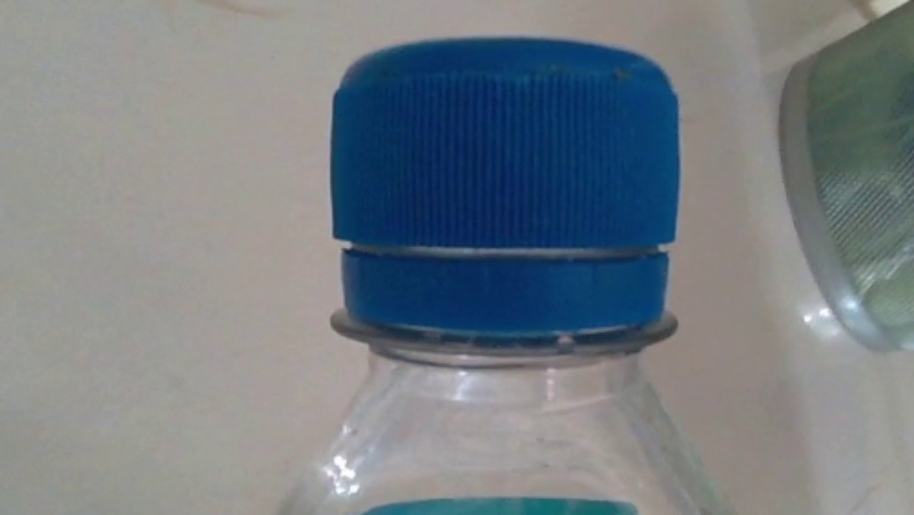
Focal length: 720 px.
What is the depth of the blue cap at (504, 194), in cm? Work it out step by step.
Real size ≈ 2.8 cm
Opposite edges: (504, 39), (504, 335)
Size in the image = 335 - 39 = 296 px
Distance = focal length × real size / size in the image = 720 × 2.8 / 296 = 6.8 cm
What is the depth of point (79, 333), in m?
0.168
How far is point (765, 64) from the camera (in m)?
0.442
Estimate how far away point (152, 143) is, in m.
0.187
